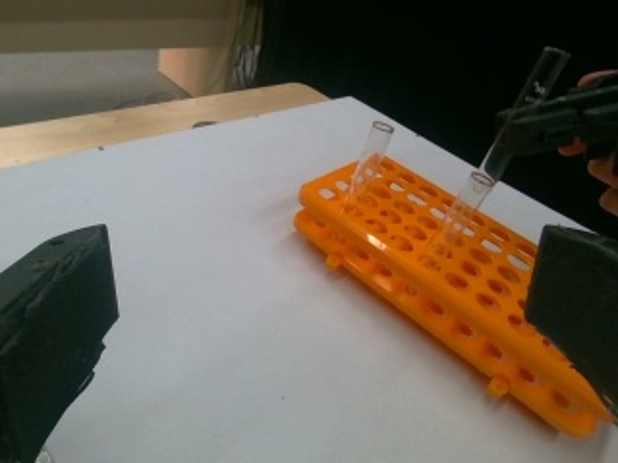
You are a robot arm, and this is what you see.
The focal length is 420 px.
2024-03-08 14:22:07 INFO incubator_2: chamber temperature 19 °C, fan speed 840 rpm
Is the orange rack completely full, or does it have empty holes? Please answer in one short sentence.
The rack has many empty holes.

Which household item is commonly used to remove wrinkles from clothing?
A clothes iron

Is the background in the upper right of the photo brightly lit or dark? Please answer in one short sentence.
The background in the upper right is dark.

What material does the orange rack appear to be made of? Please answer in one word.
Plastic

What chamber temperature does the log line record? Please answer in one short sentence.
The recorded chamber temperature is 19 °C.

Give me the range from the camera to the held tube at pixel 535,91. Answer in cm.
28.4 centimetres.

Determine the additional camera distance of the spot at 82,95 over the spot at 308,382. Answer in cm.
156.5 centimetres.

